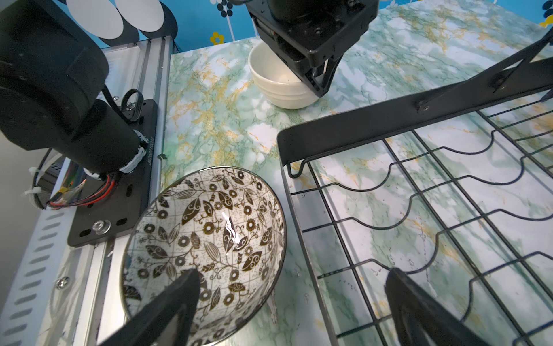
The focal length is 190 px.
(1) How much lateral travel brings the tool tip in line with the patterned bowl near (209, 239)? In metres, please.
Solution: Left 0.077 m.
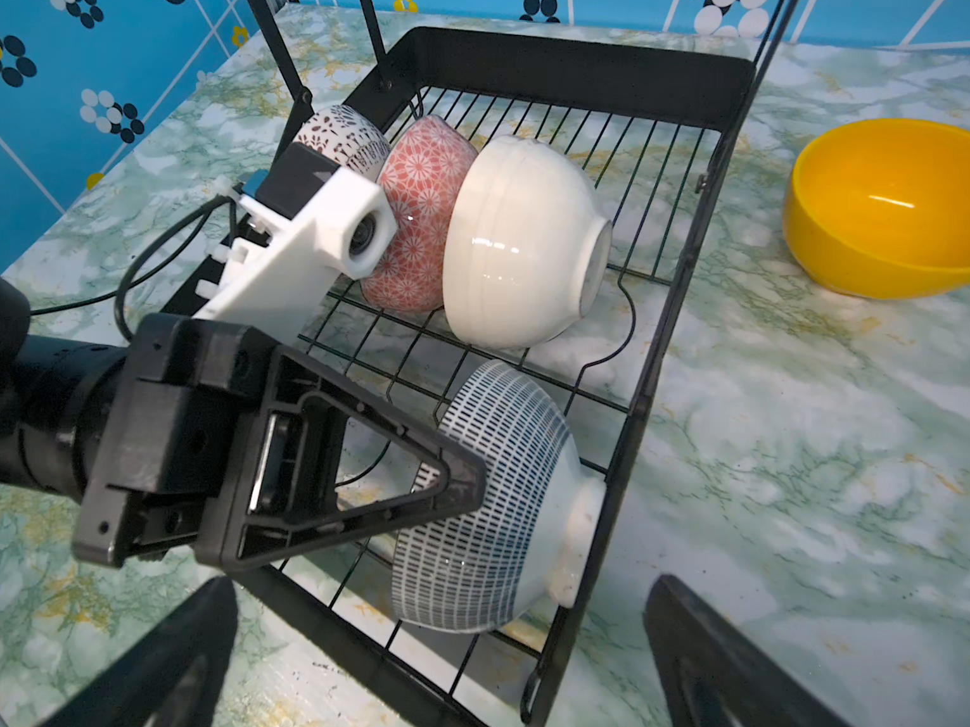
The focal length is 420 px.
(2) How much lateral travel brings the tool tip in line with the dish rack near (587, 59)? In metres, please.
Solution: Right 0.122 m.
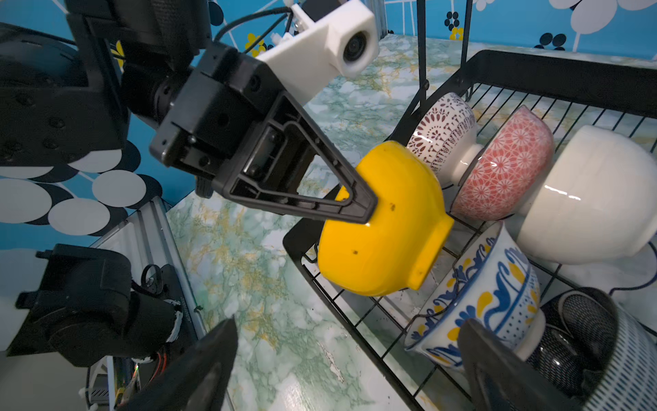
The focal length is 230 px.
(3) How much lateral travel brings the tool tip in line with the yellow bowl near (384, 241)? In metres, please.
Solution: Right 0.023 m.
